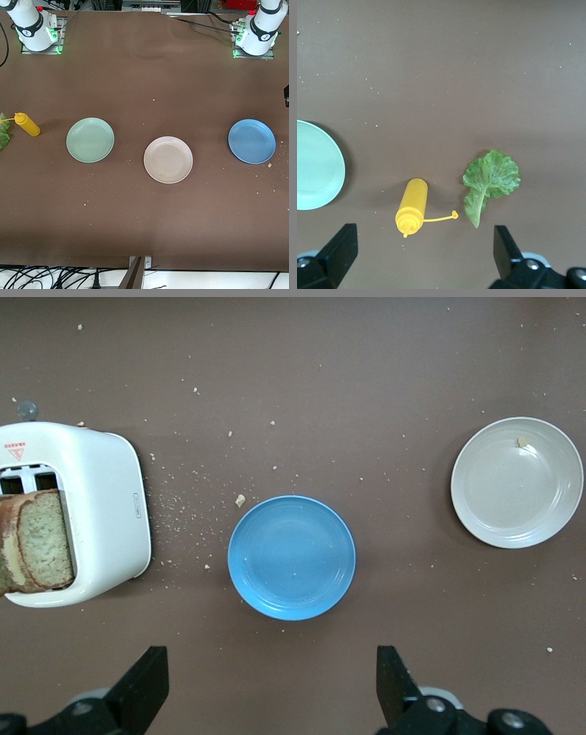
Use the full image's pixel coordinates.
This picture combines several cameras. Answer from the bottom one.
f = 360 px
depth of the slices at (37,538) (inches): 14.6
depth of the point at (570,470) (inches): 20.7
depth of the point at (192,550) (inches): 22.6
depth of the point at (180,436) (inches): 21.8
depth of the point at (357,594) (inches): 22.6
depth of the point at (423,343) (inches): 20.9
